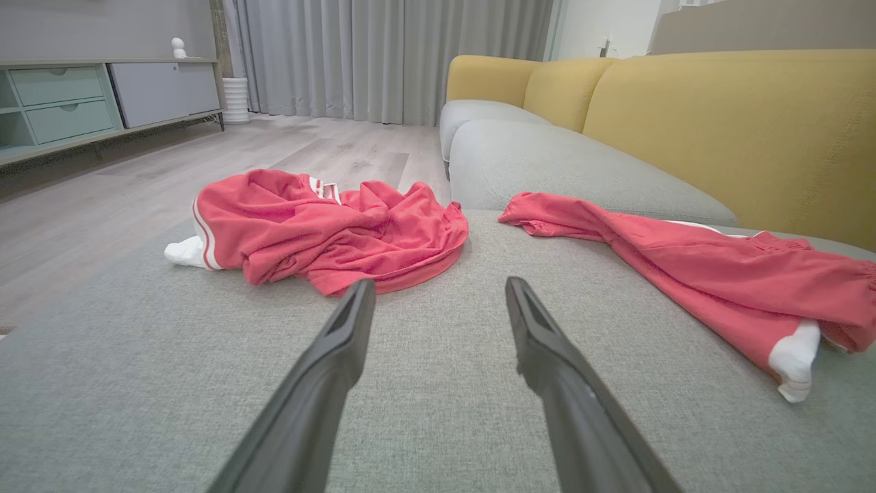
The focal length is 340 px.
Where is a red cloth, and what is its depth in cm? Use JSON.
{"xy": [278, 228], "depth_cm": 25.0}
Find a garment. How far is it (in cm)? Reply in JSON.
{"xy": [758, 285], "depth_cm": 25.0}
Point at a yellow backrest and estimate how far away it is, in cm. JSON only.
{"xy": [749, 120], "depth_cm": 73.1}
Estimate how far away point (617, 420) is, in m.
0.061
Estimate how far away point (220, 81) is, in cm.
247.2
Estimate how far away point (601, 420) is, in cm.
6.2
